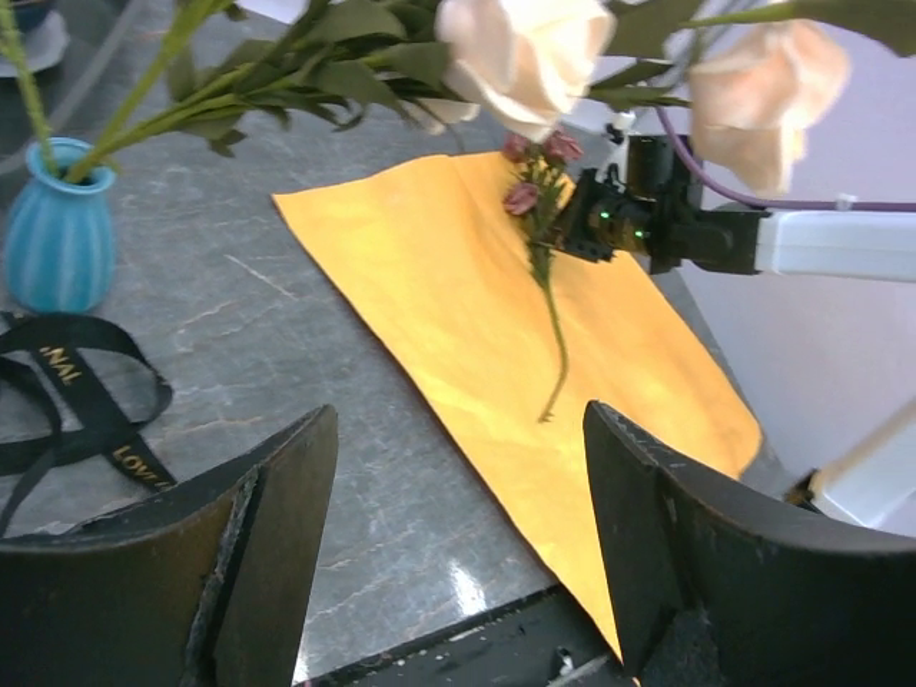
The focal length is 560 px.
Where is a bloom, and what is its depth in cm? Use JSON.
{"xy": [770, 86], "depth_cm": 15.2}
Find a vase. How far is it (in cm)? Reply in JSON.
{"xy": [59, 251], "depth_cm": 32.3}
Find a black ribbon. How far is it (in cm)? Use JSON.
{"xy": [55, 339], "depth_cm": 36.7}
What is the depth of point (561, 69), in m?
0.132
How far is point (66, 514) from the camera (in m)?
0.329
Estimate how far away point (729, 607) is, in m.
0.068
